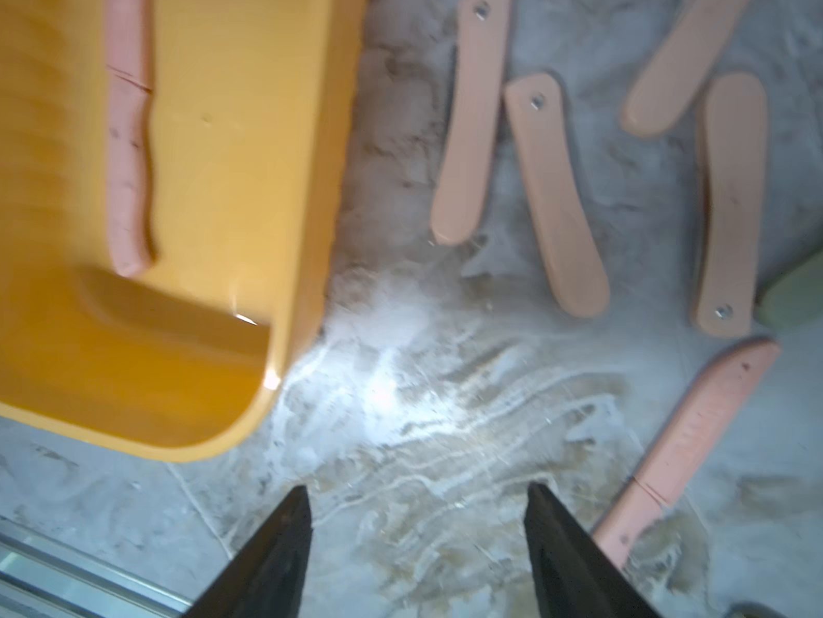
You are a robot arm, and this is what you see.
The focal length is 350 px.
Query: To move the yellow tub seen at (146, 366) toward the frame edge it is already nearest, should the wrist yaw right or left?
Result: right
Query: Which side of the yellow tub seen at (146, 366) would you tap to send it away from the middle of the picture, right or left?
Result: right
